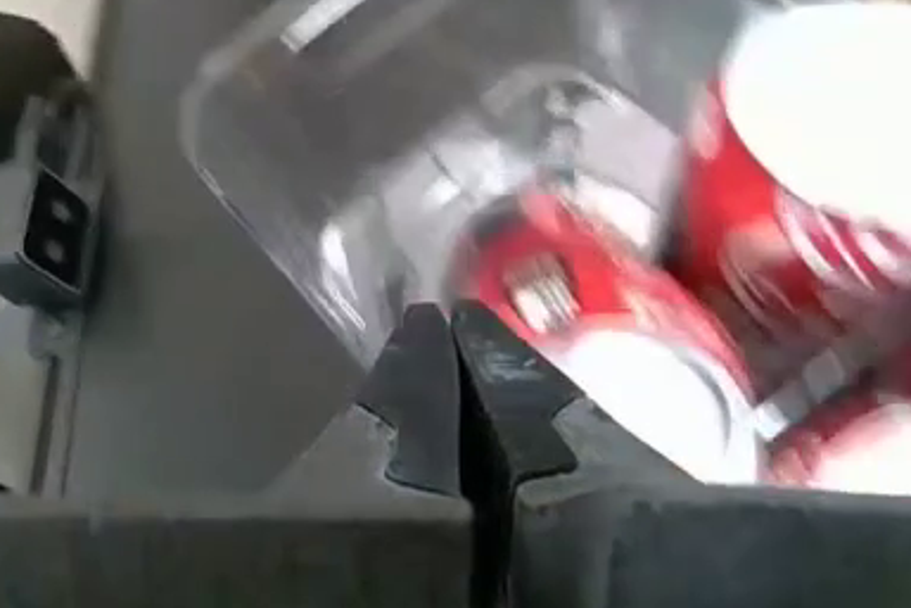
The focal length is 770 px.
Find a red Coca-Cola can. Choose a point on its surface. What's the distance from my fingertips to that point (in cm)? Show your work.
Where the fingertips would meet: at (430, 341), depth ~ 10.9 cm
Red Coca-Cola can: at (859, 134), depth ~ 15.9 cm
Forward = object depth - fingertip depth = 15.9 - 10.9 = 5.0 cm
Right of the fingertips ~ 9.4 cm
Down from the fingertips ~ -3.4 cm
Distance = sqrt(forward**2 + right**2 + down**2) = sqrt(5.0**2 + 9.4**2 + (-3.4)**2) = 11.2 cm
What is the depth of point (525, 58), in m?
0.340
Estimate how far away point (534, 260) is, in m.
0.188
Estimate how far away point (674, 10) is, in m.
0.339
